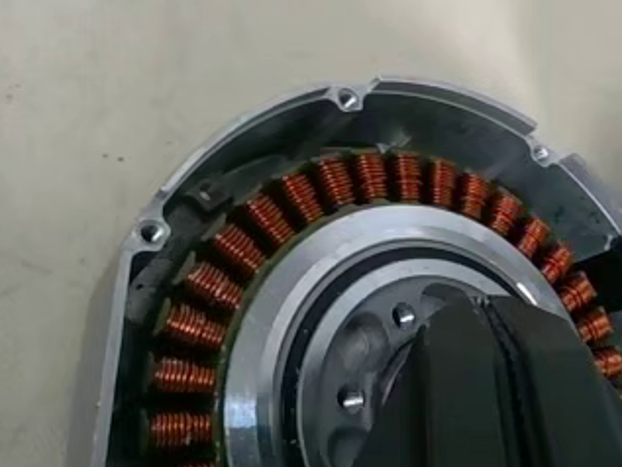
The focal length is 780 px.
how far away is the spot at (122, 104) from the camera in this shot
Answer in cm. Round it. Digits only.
12

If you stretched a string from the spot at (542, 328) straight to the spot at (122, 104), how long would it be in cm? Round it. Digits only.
8

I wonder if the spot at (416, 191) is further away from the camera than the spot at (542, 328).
Yes

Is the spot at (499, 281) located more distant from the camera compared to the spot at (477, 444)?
Yes

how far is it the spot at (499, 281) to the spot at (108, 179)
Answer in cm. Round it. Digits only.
6

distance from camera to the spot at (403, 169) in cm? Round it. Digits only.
12

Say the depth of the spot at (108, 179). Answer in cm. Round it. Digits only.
12

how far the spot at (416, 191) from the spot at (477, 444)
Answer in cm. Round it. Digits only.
6

